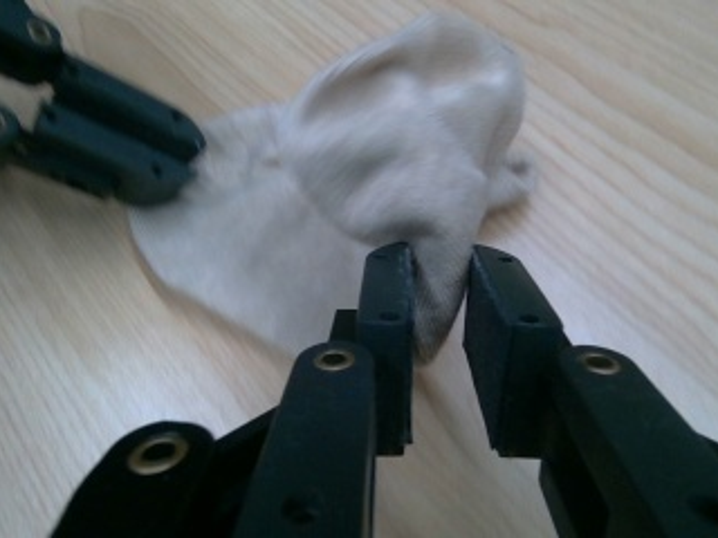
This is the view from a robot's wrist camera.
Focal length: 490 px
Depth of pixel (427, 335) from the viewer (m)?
0.100 m
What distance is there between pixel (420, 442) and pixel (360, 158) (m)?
0.073 m
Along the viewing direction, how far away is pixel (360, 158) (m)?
0.120 m
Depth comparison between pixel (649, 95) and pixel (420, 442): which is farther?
Pixel (649, 95)
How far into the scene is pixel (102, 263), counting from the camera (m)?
0.156 m
